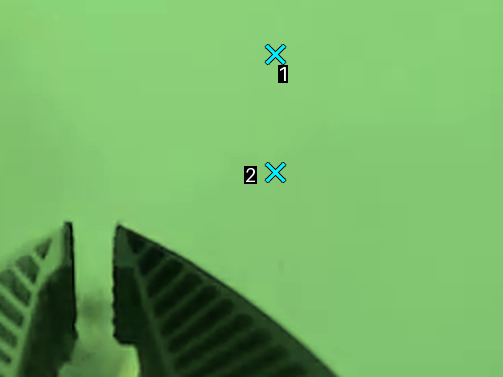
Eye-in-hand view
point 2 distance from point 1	3 inches
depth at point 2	18 inches
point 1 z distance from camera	16 inches
